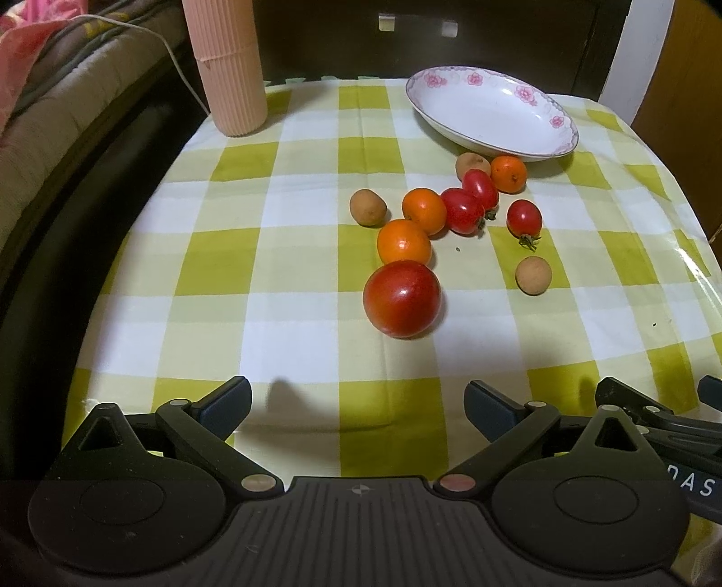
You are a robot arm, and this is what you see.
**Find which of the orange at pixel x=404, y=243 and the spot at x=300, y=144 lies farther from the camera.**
The spot at x=300, y=144.

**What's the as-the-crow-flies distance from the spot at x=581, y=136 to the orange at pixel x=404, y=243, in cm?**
31.4 cm.

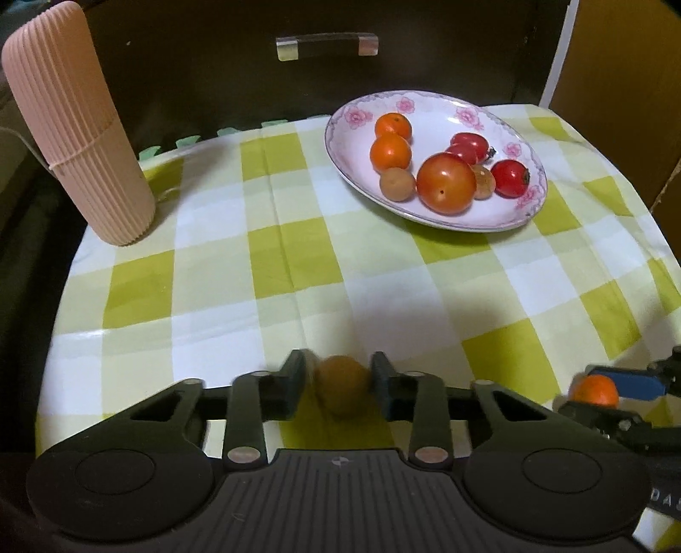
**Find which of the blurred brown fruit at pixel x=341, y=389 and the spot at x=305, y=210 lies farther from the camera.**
The spot at x=305, y=210.

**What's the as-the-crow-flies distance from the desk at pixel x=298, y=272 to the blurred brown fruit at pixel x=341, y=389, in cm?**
8.4 cm.

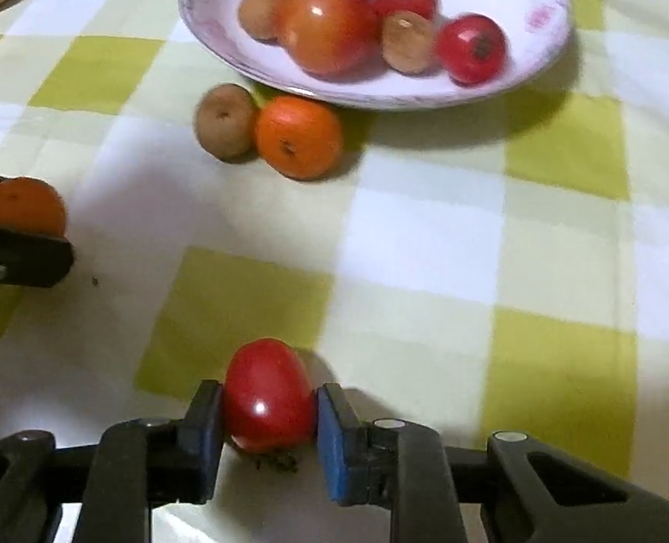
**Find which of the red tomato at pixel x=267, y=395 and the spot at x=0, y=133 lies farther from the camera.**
The spot at x=0, y=133.

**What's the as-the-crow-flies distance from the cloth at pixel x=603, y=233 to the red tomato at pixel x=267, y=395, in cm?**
14.8 cm.

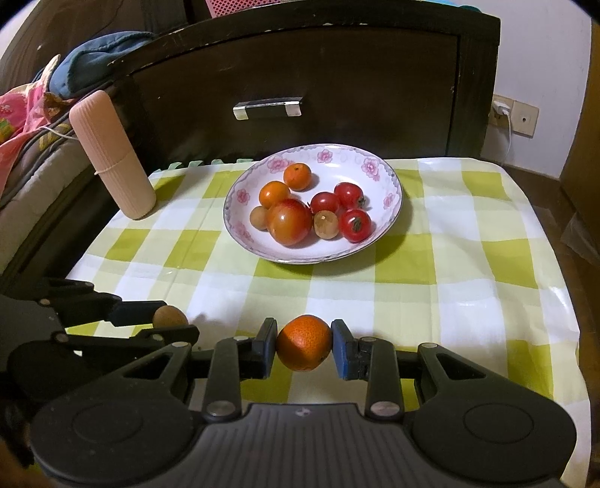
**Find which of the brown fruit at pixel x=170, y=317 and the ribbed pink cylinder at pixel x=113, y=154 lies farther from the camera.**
The ribbed pink cylinder.

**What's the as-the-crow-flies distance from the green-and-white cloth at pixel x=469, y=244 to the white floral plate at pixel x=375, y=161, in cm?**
13.9 cm.

